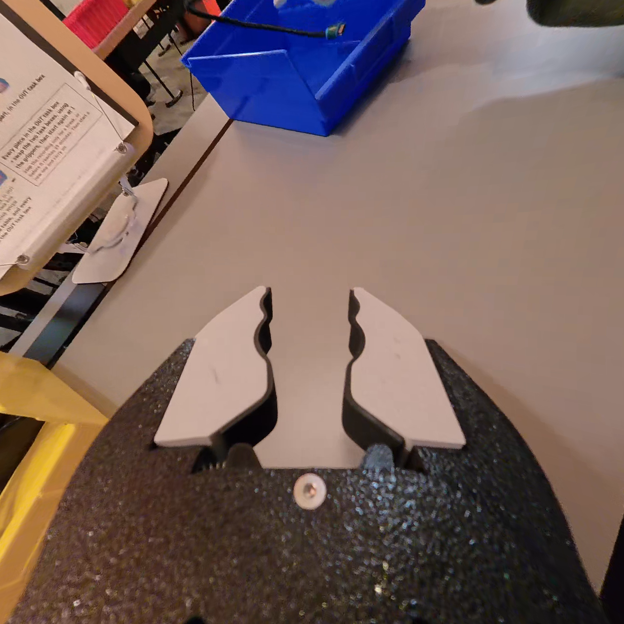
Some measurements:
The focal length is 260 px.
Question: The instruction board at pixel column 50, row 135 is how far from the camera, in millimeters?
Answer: Roughly 328 mm.

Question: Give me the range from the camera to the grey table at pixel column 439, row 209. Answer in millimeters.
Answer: Roughly 239 mm.

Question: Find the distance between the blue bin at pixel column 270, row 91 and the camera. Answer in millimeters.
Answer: Roughly 335 mm.

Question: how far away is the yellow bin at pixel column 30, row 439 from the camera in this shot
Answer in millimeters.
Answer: Roughly 343 mm.

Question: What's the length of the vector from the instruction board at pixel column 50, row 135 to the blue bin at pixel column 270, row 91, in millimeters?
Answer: Roughly 281 mm.

